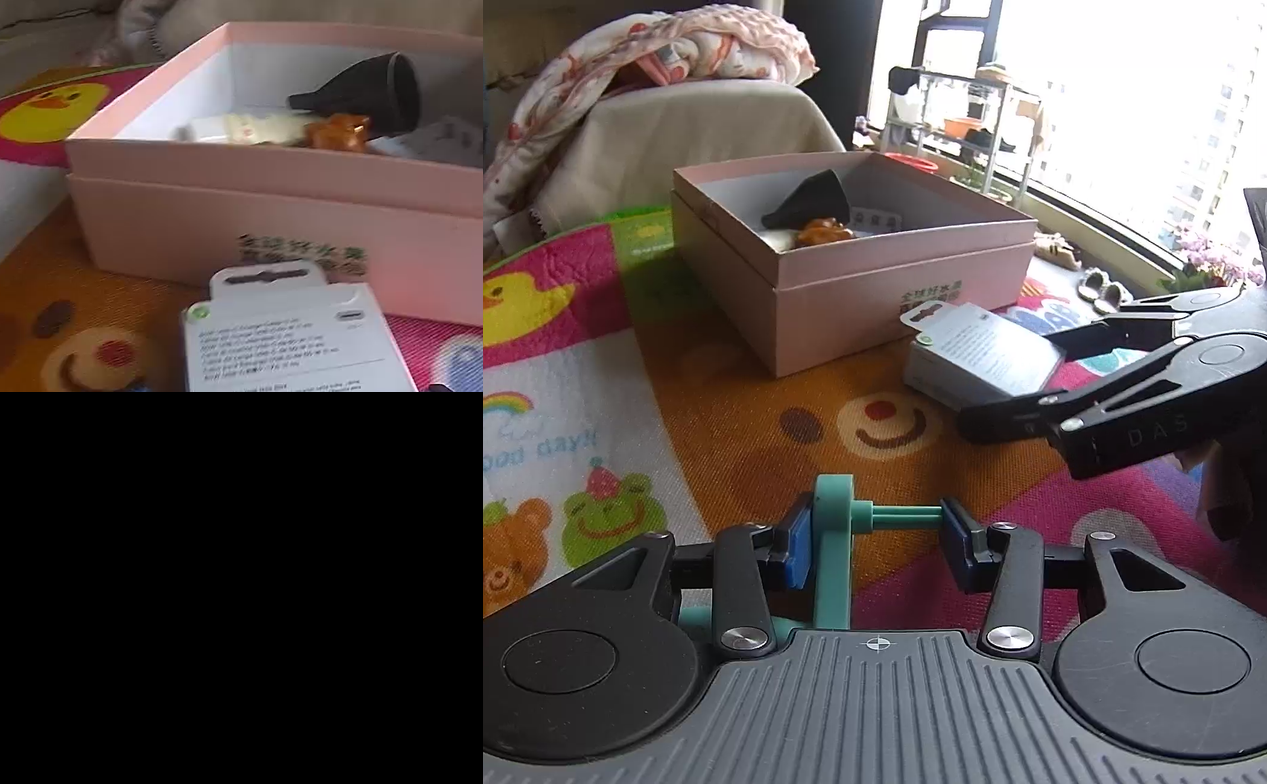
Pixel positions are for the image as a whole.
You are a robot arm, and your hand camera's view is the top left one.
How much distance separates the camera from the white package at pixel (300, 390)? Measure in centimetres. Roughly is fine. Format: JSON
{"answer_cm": 12}
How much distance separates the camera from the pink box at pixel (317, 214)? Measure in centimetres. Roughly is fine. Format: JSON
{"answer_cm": 17}
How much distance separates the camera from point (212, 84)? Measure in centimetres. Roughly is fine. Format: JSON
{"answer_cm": 33}
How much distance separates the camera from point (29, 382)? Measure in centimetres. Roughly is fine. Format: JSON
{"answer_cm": 18}
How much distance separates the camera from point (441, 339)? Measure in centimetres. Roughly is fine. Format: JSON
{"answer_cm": 18}
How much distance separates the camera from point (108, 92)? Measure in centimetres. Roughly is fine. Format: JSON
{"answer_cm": 44}
